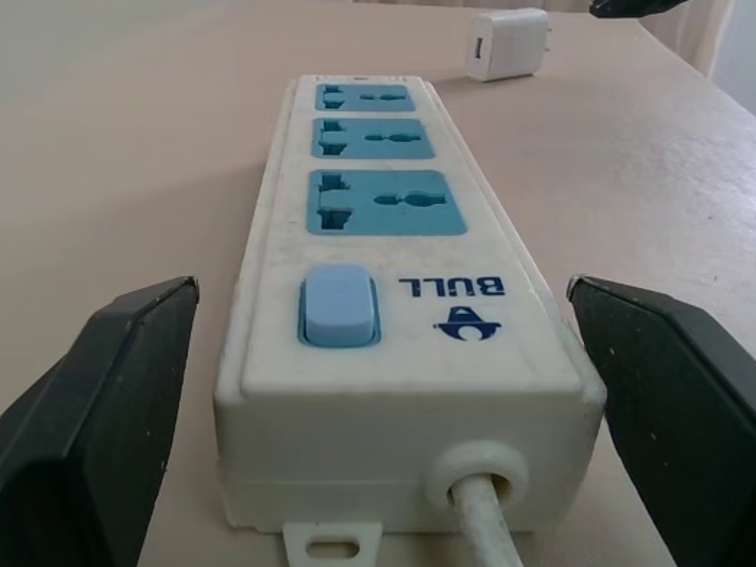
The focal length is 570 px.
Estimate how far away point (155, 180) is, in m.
0.222
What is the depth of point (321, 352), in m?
0.086
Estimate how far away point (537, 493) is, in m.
0.090
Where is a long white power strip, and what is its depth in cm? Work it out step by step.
Pixel: (405, 324)
Endpoints: (238, 285), (585, 354)
Span in the image = √((585 − 238)² + (354 − 285)²) = 354 px
Physical span ≈ 5.7 cm
Depth = focal length × physical span ÷ span in the image = 570 × 5.7 ÷ 354 = 9.2 cm
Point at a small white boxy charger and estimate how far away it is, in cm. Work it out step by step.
Pixel: (509, 42)
Endpoints: (469, 45), (547, 45)
Span in the image = 547 − 469 = 78 px
Physical span ≈ 4.9 cm
Depth = focal length × physical span ÷ span in the image = 570 × 4.9 ÷ 78 = 35.8 cm
